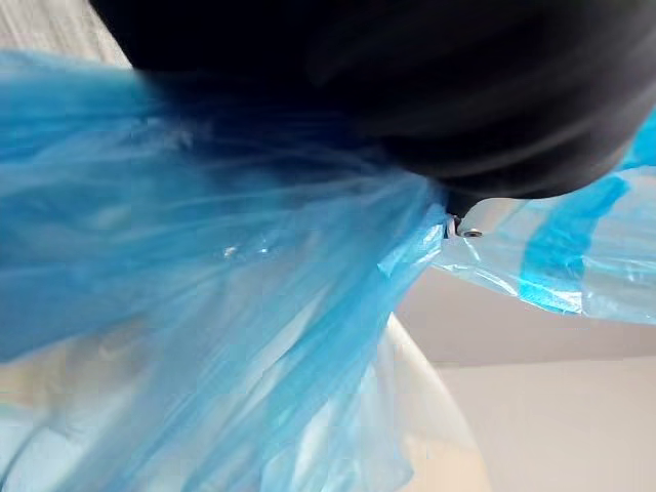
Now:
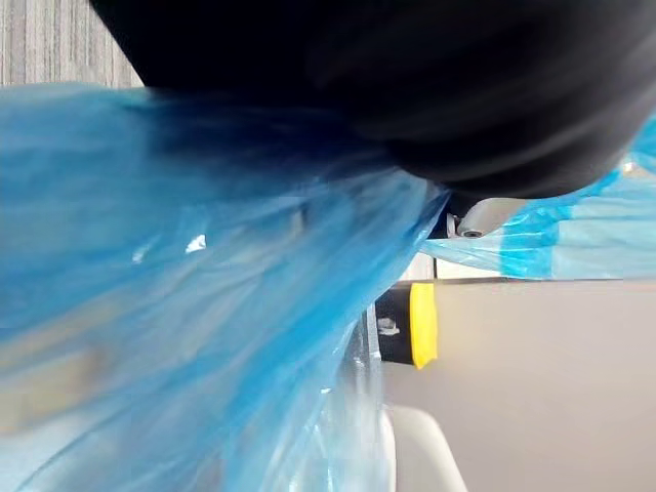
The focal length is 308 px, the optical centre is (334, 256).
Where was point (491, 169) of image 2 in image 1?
on the gripper
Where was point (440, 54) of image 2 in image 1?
on the gripper
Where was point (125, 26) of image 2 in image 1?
on the gripper
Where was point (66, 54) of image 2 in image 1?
out of view
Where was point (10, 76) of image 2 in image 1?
out of view
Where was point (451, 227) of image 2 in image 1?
on the gripper
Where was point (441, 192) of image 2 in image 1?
on the gripper
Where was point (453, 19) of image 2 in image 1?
on the gripper
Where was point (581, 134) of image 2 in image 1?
on the gripper
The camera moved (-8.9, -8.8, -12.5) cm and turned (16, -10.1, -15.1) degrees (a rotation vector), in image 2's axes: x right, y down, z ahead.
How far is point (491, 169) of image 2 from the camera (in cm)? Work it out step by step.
In image 1: it moves with the camera, so can't triangulate
Estimated depth ≈ 5.7 cm
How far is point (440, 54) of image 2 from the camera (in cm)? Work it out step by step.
In image 1: it moves with the camera, so can't triangulate
Estimated depth ≈ 4.7 cm
